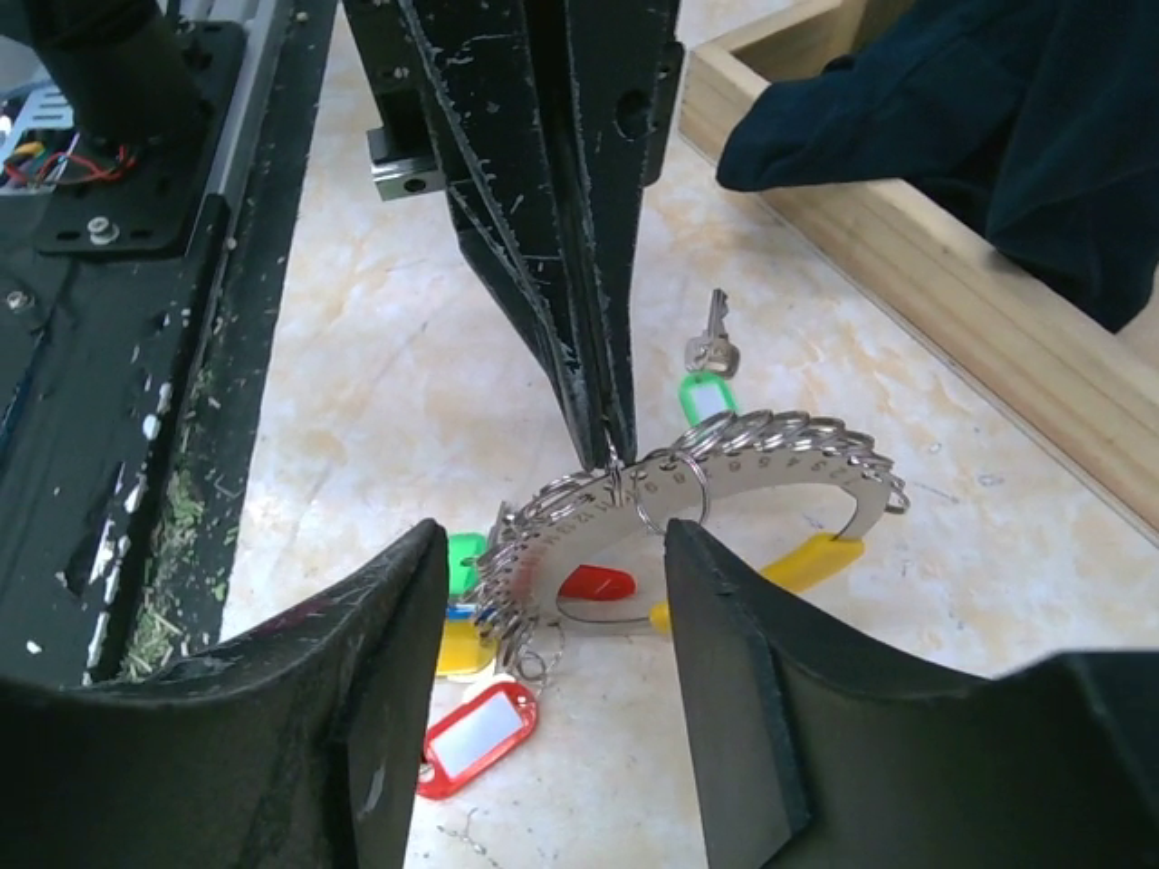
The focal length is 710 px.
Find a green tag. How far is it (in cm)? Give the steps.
Position in the image: (707, 393)
Opposite edges: (681, 402), (729, 388)
Span in pixels = sqrt((729 - 681)^2 + (402 - 388)^2) = 50 px
Physical span: about 2.3 cm
Distance = focal length * physical span / span in pixels = 710 * 2.3 / 50 = 32.7 cm
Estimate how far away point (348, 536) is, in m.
0.279
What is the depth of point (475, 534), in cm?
27.6
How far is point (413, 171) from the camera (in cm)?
18.6
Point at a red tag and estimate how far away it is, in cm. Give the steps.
Position in the image: (464, 743)
Opposite edges: (451, 711), (491, 765)
Span in pixels = sqrt((491 - 451)^2 + (765 - 711)^2) = 67 px
Physical span: about 2.2 cm
Distance = focal length * physical span / span in pixels = 710 * 2.2 / 67 = 23.3 cm
